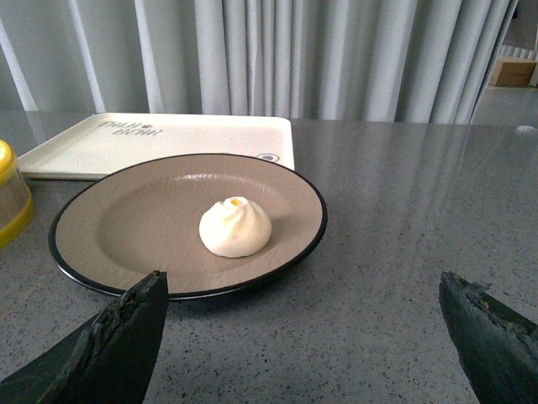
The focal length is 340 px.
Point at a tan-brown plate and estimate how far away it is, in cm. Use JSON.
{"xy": [129, 226], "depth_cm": 29.9}
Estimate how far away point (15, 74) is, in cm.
66.6
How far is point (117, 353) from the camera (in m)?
0.072
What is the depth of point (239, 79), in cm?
66.2
